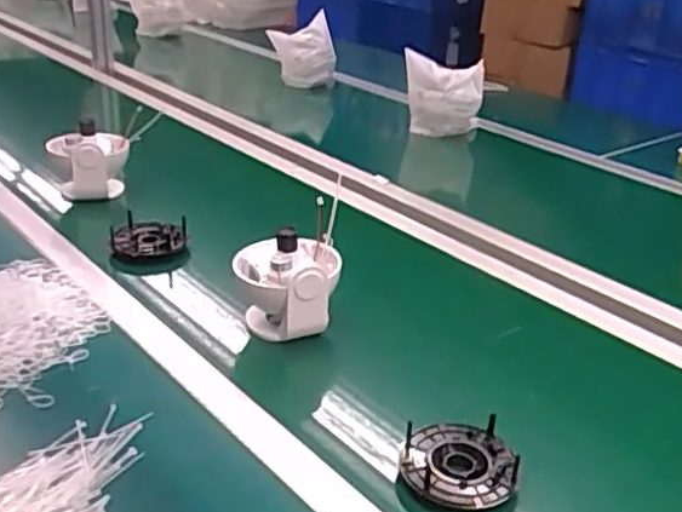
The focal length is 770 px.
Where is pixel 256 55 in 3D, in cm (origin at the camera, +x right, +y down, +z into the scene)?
(-25.7, -61.0, 232.2)

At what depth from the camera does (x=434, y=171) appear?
5.223 ft

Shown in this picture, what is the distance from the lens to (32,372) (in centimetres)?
77.3

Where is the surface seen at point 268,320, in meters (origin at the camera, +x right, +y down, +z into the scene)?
(-0.083, 0.074, 0.888)

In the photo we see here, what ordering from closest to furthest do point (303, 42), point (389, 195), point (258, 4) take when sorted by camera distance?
point (389, 195) → point (303, 42) → point (258, 4)

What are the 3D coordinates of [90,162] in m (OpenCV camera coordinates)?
(-0.376, -0.140, 1.163)

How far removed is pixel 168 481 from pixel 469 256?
1.985ft

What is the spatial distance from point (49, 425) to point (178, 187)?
634 mm

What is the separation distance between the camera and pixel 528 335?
892 mm

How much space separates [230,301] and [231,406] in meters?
0.230

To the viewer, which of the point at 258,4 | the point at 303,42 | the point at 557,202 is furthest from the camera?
the point at 258,4

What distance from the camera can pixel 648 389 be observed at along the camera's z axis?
845 millimetres

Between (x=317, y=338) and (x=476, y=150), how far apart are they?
2.983 feet

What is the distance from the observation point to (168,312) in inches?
37.76

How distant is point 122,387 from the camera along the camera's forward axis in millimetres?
769

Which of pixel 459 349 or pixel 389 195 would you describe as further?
pixel 389 195

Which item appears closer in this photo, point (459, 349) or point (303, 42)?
point (459, 349)

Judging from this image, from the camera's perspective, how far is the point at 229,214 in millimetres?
1283

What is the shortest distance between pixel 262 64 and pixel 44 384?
170.9 cm

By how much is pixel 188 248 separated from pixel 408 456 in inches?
19.12

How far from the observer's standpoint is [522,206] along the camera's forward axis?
174.7 centimetres

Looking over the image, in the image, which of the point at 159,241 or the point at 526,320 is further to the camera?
the point at 159,241

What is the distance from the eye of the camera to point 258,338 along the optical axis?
34.96 inches
